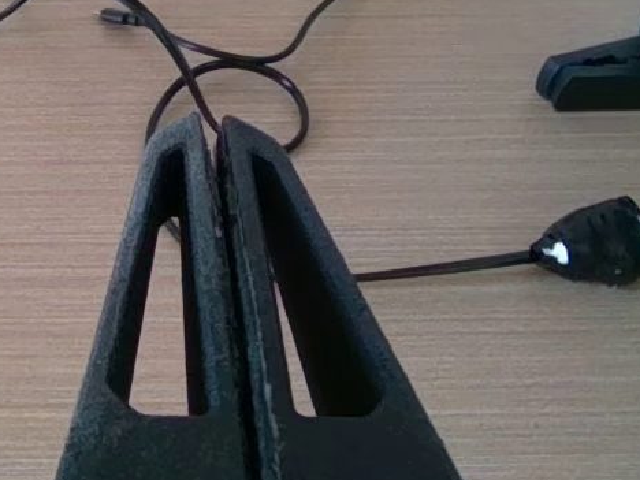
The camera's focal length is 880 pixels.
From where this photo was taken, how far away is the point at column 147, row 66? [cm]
40.8 cm
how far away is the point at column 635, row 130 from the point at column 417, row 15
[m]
0.112 m
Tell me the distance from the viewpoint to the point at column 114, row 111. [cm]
38.6 cm
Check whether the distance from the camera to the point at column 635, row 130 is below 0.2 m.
No
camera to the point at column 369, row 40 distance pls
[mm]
438 mm
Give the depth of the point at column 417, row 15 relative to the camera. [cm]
45.5 cm
